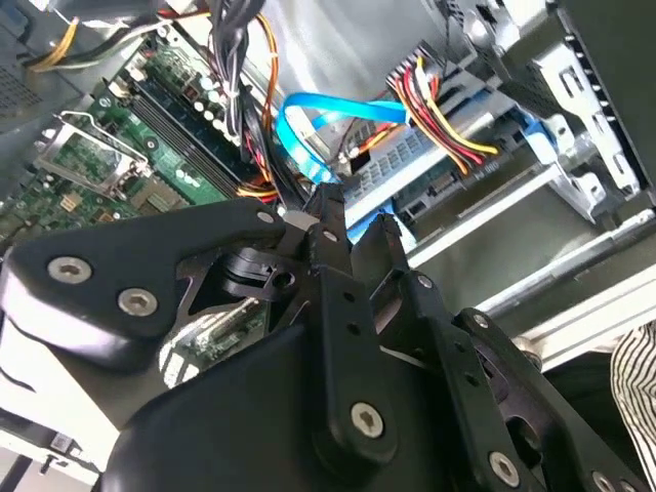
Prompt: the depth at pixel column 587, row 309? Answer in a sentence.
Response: The camera sees pixel column 587, row 309 at a depth of 43.8 cm.

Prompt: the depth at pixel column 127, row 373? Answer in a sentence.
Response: The camera sees pixel column 127, row 373 at a depth of 6.6 cm.

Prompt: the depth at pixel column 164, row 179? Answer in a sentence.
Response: The camera sees pixel column 164, row 179 at a depth of 33.9 cm.

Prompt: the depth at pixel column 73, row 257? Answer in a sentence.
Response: The camera sees pixel column 73, row 257 at a depth of 6.9 cm.

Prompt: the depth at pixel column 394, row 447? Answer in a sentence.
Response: The camera sees pixel column 394, row 447 at a depth of 6.1 cm.

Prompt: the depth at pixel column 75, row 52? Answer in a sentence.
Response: The camera sees pixel column 75, row 52 at a depth of 28.6 cm.

